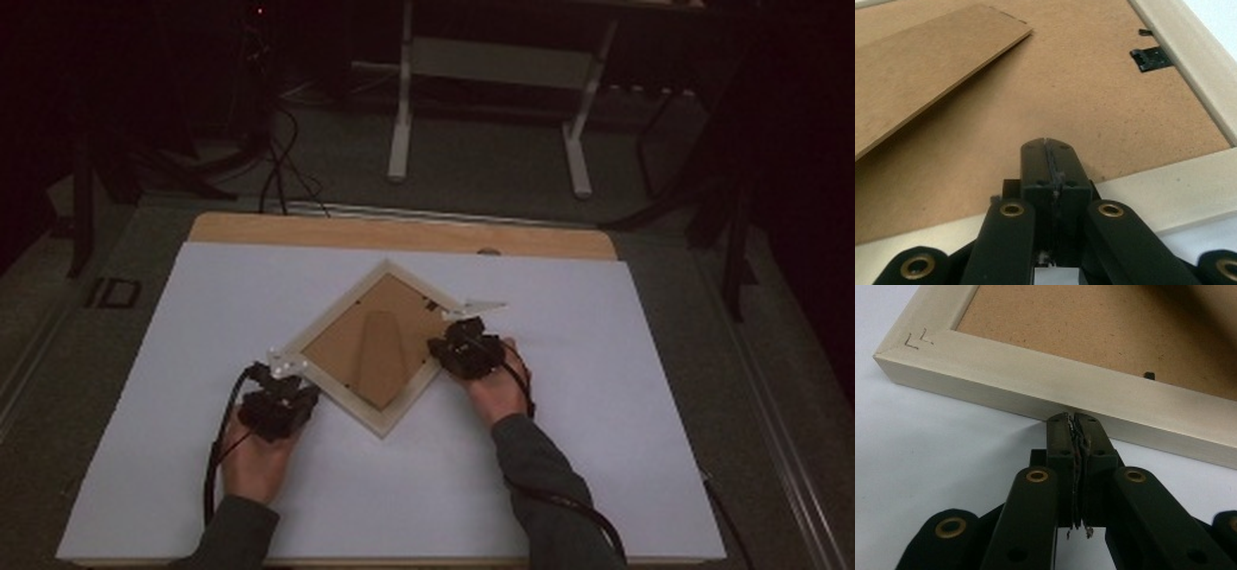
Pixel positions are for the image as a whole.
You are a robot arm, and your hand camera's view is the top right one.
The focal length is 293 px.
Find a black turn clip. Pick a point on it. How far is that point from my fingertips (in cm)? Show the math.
Where the fingertips would meet: pixel (1038, 168), depth ≈ 11.2 cm
Black turn clip: pixel (1148, 58), depth ≈ 16.7 cm
Forward = object depth − fingertip depth = 16.7 − 11.2 = 5.5 cm
Right of the fingertips ≈ 6.8 cm
Down from the fingertips ≈ -6.0 cm
Distance = √(forward² + right² + down²) = √(5.5² + 6.8² + (-6.0)²) = 10.6 cm
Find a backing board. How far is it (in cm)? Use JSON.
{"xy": [1052, 96], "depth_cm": 15.8}
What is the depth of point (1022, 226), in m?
0.07
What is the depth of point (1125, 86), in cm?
15.7
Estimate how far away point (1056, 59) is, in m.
0.17
